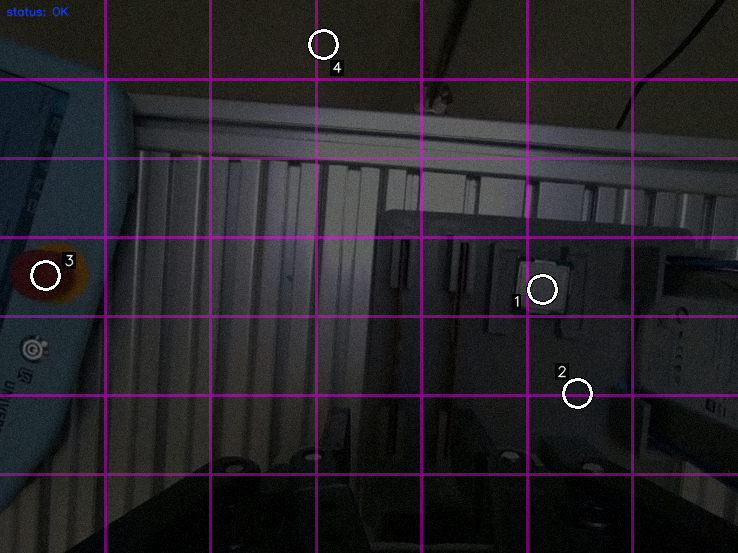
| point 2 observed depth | 29.9 cm |
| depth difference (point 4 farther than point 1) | 77.5 cm |
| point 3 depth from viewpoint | 25.4 cm |
